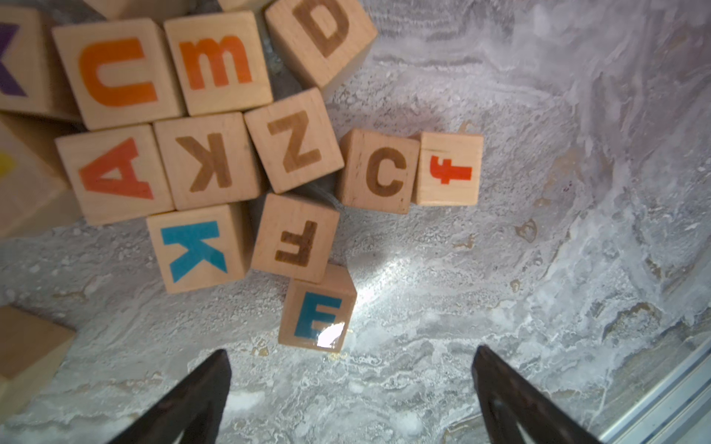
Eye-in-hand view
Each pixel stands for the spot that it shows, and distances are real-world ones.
Input: Distance from pixel (187, 339) to pixel (643, 32)?
Output: Pixel (187, 339) lies at a distance from pixel (643, 32) of about 30.6 centimetres.
Input: Now determine: pixel (562, 393) or pixel (187, 339), which is farther from the camera?
Output: Ranking pixel (562, 393) and pixel (187, 339) by depth, the farther comes out as pixel (562, 393).
Input: How far into the scene is pixel (416, 210), counting from the camera?
Output: The distance from the camera to pixel (416, 210) is 14.1 centimetres.
Input: Given pixel (210, 16) and pixel (643, 32), return the one closer to the camera.
Output: Looking at pixel (210, 16) and pixel (643, 32), the camera sits closer to pixel (210, 16).
Input: Given pixel (591, 23) and pixel (136, 61), return the one closer to the camera.
Output: Checking pixel (591, 23) against pixel (136, 61), the one with less depth is pixel (136, 61).
Input: I want to know how far pixel (136, 61) is from pixel (210, 16).
Output: The actual distance between pixel (136, 61) and pixel (210, 16) is close to 2.8 centimetres.
